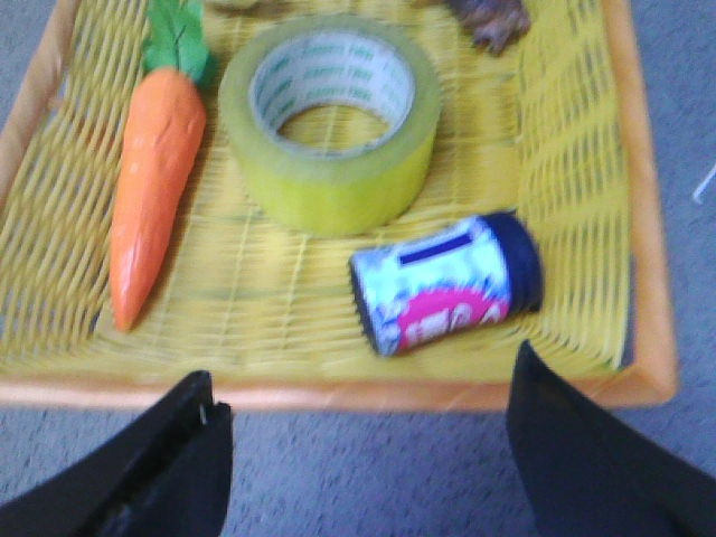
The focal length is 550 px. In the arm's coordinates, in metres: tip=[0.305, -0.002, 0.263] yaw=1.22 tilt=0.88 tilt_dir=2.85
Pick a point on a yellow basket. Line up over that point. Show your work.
Yellow basket: at (543, 129)
Going straight down, the gripper lands at: (392, 495)
Error right in the picture ≈ 0.091 m
Error up in the picture ≈ 0.177 m
Picture right, in the arm's axes = (cos(yaw), sin(yaw)) = (cos(1.22), sin(1.22)) = (0.344, 0.939)
Picture up, in the arm's axes = (-sin(yaw), cos(yaw)) = (-0.939, 0.344)
Move = error right × picture right + error up × picture up = 0.091 × (0.344, 0.939) + 0.177 × (-0.939, 0.344) = (-0.135, 0.146) m
Target = tip + move = (0.305, -0.002) + (-0.135, 0.146) = (0.170, 0.144) m
Length of the move = √((-0.135)² + 0.146²) = 0.199 m
Lined up before moving (within 0.02 m)? 0.199 ≥ 0.02, so no
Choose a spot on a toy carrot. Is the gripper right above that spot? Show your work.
Toy carrot: at (168, 112)
Going straight down, the gripper lands at: (392, 495)
Error right in the picture ≈ -0.109 m
Error up in the picture ≈ 0.186 m
Picture right, in the arm's axes = (cos(yaw), sin(yaw)) = (cos(1.22), sin(1.22)) = (0.344, 0.939)
Picture up, in the arm's axes = (-sin(yaw), cos(yaw)) = (-0.939, 0.344)
Move = error right × picture right + error up × picture up = -0.109 × (0.344, 0.939) + 0.186 × (-0.939, 0.344) = (-0.212, -0.038) m
Target = tip + move = (0.305, -0.002) + (-0.212, -0.038) = (0.093, -0.040) m
Length of the move = √((-0.212)² + (-0.038)²) = 0.215 m
Lined up (within 0.02 m)? 0.215 ≥ 0.02, so no
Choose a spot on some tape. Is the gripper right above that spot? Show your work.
Tape: at (309, 62)
Going straight down, the gripper lands at: (392, 495)
Error right in the picture ≈ -0.034 m
Error up in the picture ≈ 0.215 m
Picture right, in the arm's axes = (cos(yaw), sin(yaw)) = (cos(1.22), sin(1.22)) = (0.344, 0.939)
Picture up, in the arm's axes = (-sin(yaw), cos(yaw)) = (-0.939, 0.344)
Move = error right × picture right + error up × picture up = -0.034 × (0.344, 0.939) + 0.215 × (-0.939, 0.344) = (-0.214, 0.042) m
Target = tip + move = (0.305, -0.002) + (-0.214, 0.042) = (0.091, 0.040) m
Length of the move = √((-0.214)² + 0.042²) = 0.218 m
Lined up (within 0.02 m)? 0.218 ≥ 0.02, so no
